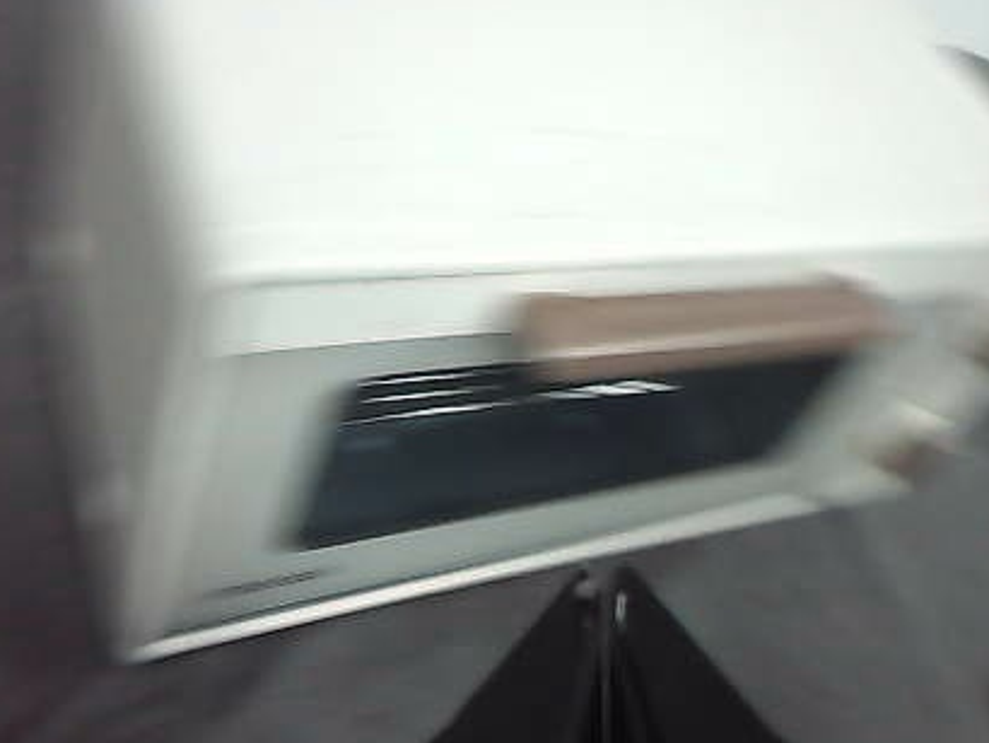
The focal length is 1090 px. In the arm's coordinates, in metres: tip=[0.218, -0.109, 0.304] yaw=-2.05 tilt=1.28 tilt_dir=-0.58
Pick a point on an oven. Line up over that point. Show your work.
Oven: pixel (541, 240)
Where the gripper would land: below the picture
Gap right in the picture ≈ 0.004 m
Gap up in the picture ≈ 0.178 m
Picture right, in the arm's axes = (cos(yaw), sin(yaw)) = (cos(-2.05), sin(-2.05)) = (-0.461, -0.887)
Picture up, in the arm's axes = (-sin(yaw), cos(yaw)) = (0.887, -0.461)
Move = gap right × picture right + gap up × picture up = 0.004 × (-0.461, -0.887) + 0.178 × (0.887, -0.461) = (0.156, -0.086) m
Goal = tip + move = (0.218, -0.109) + (0.156, -0.086) = (0.374, -0.195) m
Length of the move = √(0.156² + (-0.086)²) = 0.178 m
Already lined up (within 0.02 m)? 0.178 ≥ 0.02, so no
